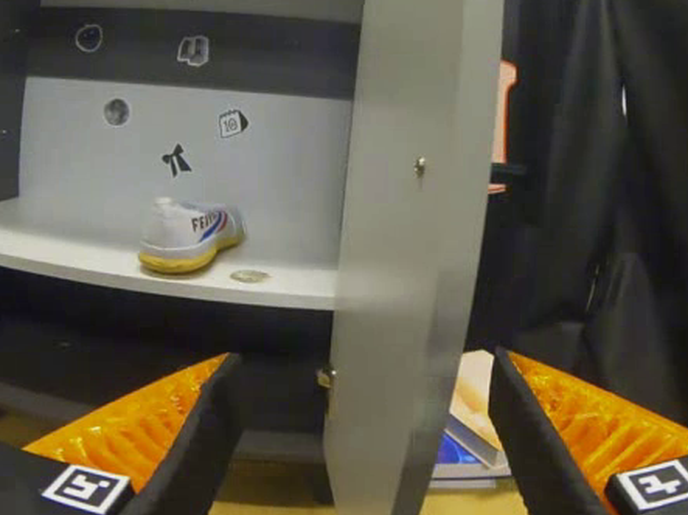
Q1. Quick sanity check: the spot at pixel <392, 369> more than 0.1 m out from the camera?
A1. Yes

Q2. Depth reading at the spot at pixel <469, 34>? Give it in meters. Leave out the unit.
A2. 0.147

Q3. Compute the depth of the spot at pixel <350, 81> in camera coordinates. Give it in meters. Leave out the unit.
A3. 0.647

